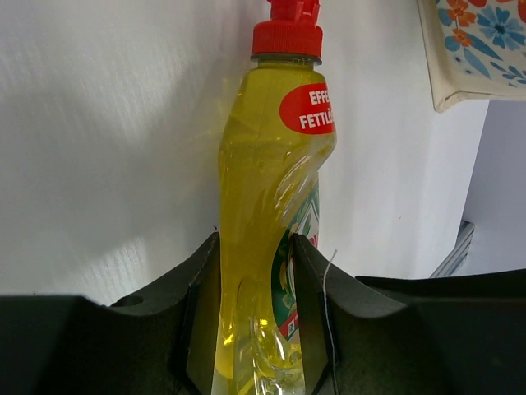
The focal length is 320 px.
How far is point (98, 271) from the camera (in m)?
0.14
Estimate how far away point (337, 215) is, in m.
0.25
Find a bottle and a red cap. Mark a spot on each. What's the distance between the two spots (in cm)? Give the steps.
Bottle: at (278, 136), depth ~ 12.1 cm
Red cap: at (291, 32), depth ~ 11.8 cm
Offset across the image ~ 3.8 cm
Depth offset = 12.1 - 11.8 = 0.3 cm
Total distance = sqrt(offset across the image**2 + depth offset**2) = sqrt(3.8**2 + 0.3**2) = 3.8 cm
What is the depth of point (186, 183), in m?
0.15
